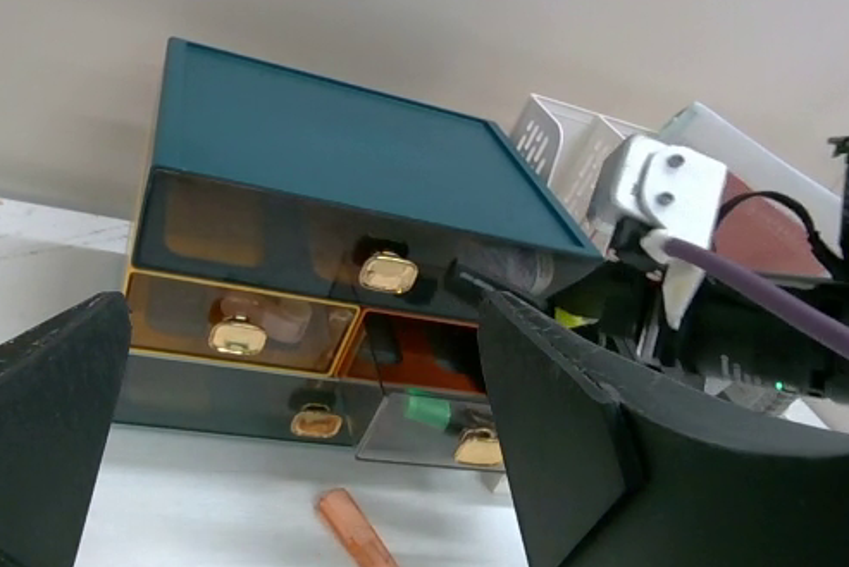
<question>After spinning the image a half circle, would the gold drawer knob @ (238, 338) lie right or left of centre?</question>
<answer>Right</answer>
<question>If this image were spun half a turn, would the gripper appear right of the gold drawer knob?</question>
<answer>No</answer>
